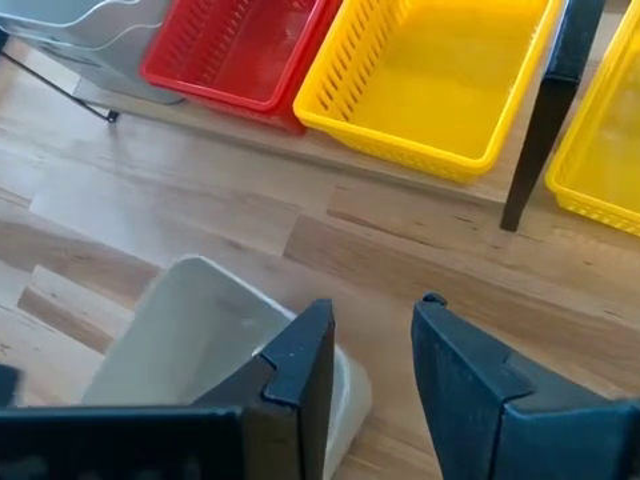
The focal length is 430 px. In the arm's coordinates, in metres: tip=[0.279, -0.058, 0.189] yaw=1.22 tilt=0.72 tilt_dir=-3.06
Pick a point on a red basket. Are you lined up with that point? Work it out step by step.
Red basket: pixel (234, 51)
Where the gripper would land if it went straight down: (454, 347)
Offset right in the picture ≈ -0.148 m
Offset up in the picture ≈ 0.226 m
Picture right, in the arm's axes = (cos(yaw), sin(yaw)) = (cos(1.22), sin(1.22)) = (0.344, 0.939)
Picture up, in the arm's axes = (-sin(yaw), cos(yaw)) = (-0.939, 0.344)
Move = offset right × picture right + offset up × picture up = -0.148 × (0.344, 0.939) + 0.226 × (-0.939, 0.344) = (-0.263, -0.061) m
Goal = tip + move = (0.279, -0.058) + (-0.263, -0.061) = (0.016, -0.119) m
Distance to move = √((-0.263)² + (-0.061)²) = 0.270 m
Lined up (within 0.02 m)? 0.270 ≥ 0.02, so no
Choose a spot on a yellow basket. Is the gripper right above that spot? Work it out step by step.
Yellow basket: pixel (420, 75)
Where the gripper would land if it went straight down: (454, 347)
Offset right in the picture ≈ -0.005 m
Offset up in the picture ≈ 0.180 m
Picture right, in the arm's axes = (cos(yaw), sin(yaw)) = (cos(1.22), sin(1.22)) = (0.344, 0.939)
Picture up, in the arm's axes = (-sin(yaw), cos(yaw)) = (-0.939, 0.344)
Move = offset right × picture right + offset up × picture up = -0.005 × (0.344, 0.939) + 0.180 × (-0.939, 0.344) = (-0.171, 0.057) m
Goal = tip + move = (0.279, -0.058) + (-0.171, 0.057) = (0.108, -0.001) m
Distance to move = √((-0.171)² + 0.057²) = 0.180 m
Lined up (within 0.02 m)? 0.180 ≥ 0.02, so no
